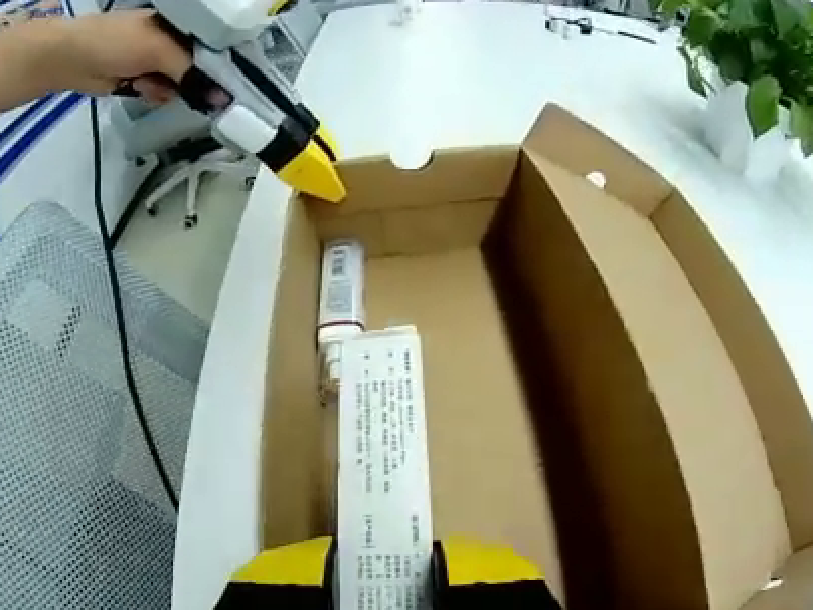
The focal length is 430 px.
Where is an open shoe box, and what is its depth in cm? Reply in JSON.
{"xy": [626, 383], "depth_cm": 16.5}
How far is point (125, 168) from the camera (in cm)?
165.4
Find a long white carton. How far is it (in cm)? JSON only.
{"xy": [385, 504], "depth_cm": 11.5}
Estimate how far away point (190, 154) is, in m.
1.817
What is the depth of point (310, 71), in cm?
64.9
